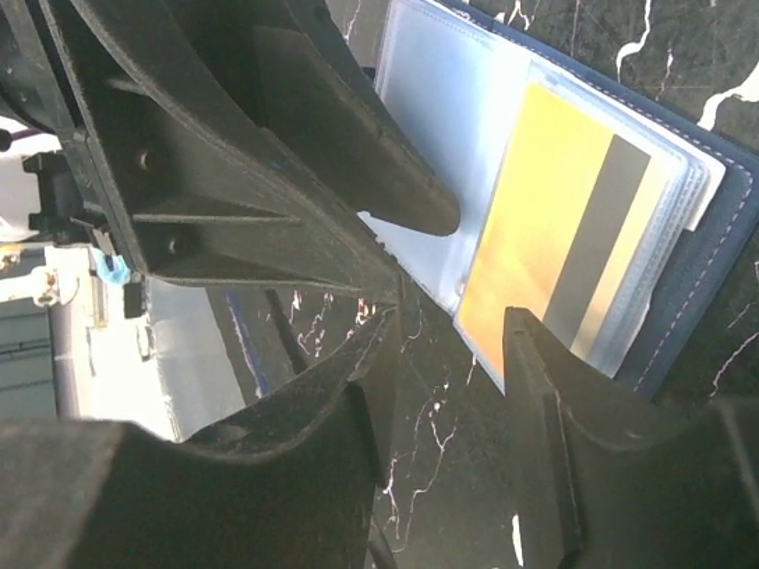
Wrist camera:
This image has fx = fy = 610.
Query: am i left of the yellow credit card at 582,184
(yes/no)
Result: Yes.
